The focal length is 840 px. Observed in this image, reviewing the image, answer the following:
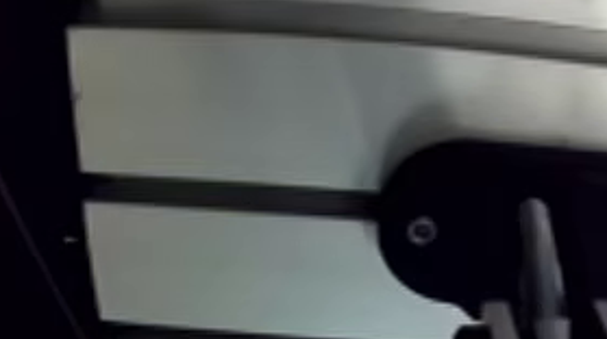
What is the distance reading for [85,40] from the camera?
8.06 inches

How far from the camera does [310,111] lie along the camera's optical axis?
0.686 ft

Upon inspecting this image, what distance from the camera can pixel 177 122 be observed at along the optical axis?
213 mm

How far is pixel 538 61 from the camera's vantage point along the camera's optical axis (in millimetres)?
198

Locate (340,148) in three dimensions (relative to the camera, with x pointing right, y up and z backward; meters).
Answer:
(0.009, 0.005, -0.213)

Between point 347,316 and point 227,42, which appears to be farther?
point 347,316

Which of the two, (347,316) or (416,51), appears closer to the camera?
(416,51)

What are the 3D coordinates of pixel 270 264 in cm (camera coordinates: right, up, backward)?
(-0.9, -2.6, -23.1)

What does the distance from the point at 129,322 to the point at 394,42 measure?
118 millimetres

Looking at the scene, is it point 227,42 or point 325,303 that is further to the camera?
point 325,303

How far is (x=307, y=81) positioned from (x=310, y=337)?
7.9 cm

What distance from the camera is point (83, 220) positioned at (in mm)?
230

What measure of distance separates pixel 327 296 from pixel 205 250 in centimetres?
3.7

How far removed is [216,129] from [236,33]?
26 millimetres

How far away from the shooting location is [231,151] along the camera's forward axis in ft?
0.707

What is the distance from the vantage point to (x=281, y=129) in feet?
0.695

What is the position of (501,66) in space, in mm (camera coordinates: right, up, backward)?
(48, 26, -199)

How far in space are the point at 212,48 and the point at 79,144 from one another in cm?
4.6

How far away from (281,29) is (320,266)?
0.067 meters

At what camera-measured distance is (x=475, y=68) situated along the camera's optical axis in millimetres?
200

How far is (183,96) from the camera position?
0.689 feet
